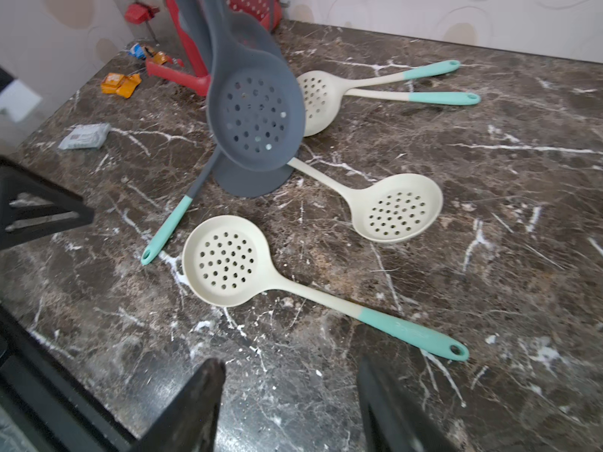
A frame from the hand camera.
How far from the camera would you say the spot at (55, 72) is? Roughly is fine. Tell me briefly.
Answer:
The depth is 0.56 metres.
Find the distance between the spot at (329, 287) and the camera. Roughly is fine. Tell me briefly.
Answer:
Roughly 0.31 metres from the viewpoint.
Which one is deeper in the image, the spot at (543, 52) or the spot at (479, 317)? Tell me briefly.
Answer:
The spot at (543, 52) is the farther one.
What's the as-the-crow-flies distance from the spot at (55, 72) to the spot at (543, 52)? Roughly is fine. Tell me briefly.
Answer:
Around 1.00 metres.
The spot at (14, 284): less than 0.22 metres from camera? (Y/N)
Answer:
N
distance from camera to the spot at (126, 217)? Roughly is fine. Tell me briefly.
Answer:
I'd estimate 0.38 metres.
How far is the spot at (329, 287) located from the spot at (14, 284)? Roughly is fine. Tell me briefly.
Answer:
Somewhere around 0.46 metres.
